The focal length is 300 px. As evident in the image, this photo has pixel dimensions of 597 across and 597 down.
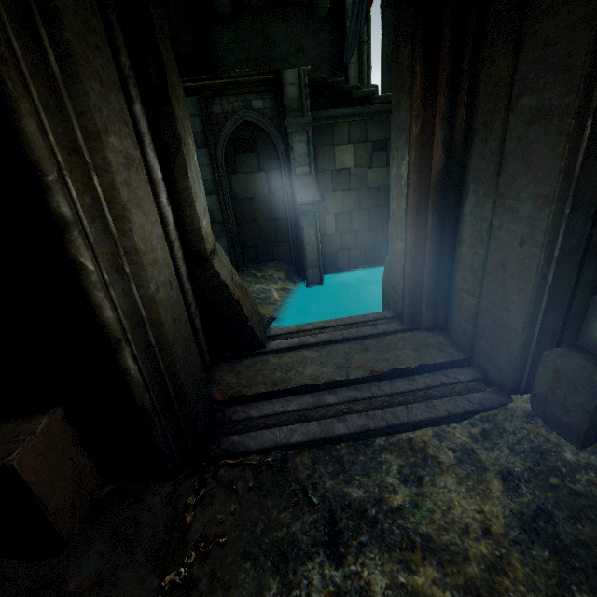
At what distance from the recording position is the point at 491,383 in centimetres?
258

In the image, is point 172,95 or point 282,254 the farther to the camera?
point 282,254

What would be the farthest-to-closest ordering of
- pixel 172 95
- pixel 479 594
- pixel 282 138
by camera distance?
pixel 282 138
pixel 172 95
pixel 479 594

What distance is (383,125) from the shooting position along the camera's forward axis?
914 centimetres

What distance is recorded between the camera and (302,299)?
9.27m

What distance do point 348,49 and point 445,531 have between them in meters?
8.84

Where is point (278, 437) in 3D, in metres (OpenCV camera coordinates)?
(-0.15, 1.06, 2.28)

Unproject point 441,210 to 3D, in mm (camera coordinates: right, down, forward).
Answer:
(1345, -828, 2805)

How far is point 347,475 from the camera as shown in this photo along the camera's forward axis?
2033 mm

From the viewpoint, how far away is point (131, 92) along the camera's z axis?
2217 millimetres

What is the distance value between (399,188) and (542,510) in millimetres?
2884

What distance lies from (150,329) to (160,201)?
4.20ft

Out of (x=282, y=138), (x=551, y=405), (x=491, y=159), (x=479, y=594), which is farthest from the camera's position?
(x=282, y=138)

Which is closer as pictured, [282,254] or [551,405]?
[551,405]

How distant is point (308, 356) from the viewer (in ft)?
10.4

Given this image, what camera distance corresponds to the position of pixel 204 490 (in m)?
2.00

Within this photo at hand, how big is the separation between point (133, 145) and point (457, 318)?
3.09 meters

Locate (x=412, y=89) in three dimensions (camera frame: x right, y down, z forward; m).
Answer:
(1.01, -1.85, 2.64)

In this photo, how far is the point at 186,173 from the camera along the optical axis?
8.73ft

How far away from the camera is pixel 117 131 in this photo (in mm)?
1578

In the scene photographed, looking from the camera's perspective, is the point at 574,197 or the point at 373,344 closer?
the point at 574,197

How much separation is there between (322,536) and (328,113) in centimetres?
974

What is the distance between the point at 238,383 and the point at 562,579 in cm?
241
